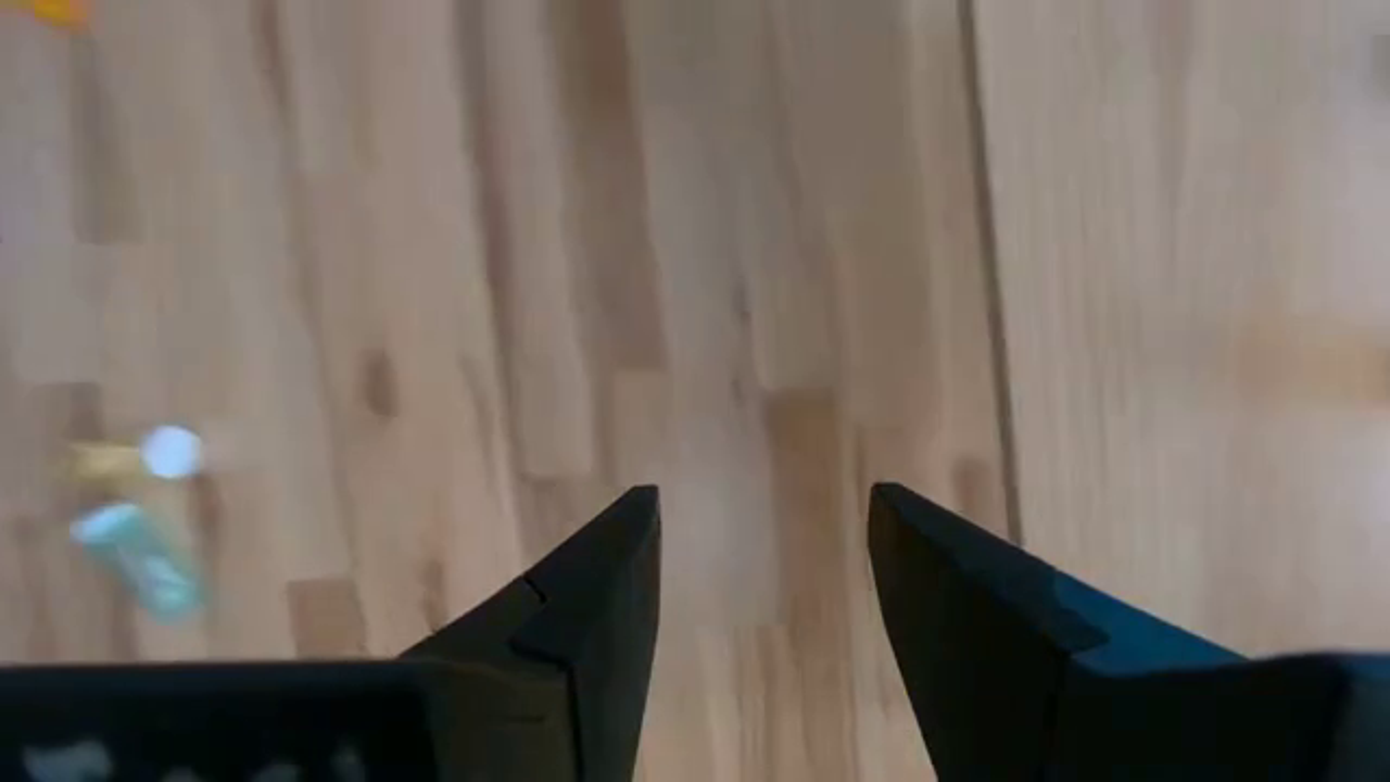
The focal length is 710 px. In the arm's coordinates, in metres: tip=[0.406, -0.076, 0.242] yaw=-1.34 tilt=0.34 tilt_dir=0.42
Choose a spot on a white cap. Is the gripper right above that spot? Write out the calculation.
White cap: pixel (170, 448)
Spot straight below the gripper: (762, 414)
Offset right in the image ≈ -0.301 m
Offset up in the image ≈ -0.020 m
Image right, in the arm's axes = (cos(yaw), sin(yaw)) = (cos(-1.34), sin(-1.34)) = (0.229, -0.973)
Image up, in the arm's axes = (-sin(yaw), cos(yaw)) = (0.973, 0.229)
Move = offset right × image right + offset up × image up = -0.301 × (0.229, -0.973) + (-0.020) × (0.973, 0.229) = (-0.088, 0.288) m
New position = tip + move = (0.406, -0.076) + (-0.088, 0.288) = (0.318, 0.212) m
Distance to move = √((-0.088)² + 0.288²) = 0.301 m
Lined up (within 0.02 m)? 0.301 ≥ 0.02, so no
